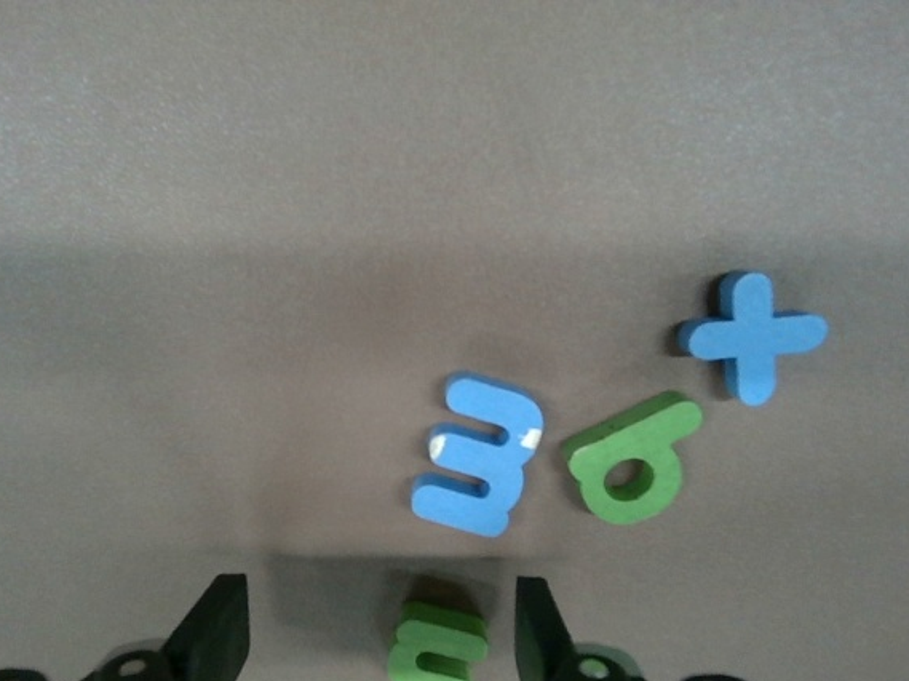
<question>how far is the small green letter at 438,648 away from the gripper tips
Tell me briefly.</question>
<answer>About 1.7cm straight-line.</answer>
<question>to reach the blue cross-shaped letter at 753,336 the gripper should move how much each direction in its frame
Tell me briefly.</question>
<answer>The blue cross-shaped letter at 753,336 is 8.4cm to the right, 7.6cm up and 2.3cm back.</answer>
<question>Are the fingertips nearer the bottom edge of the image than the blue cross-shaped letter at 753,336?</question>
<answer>Yes.</answer>
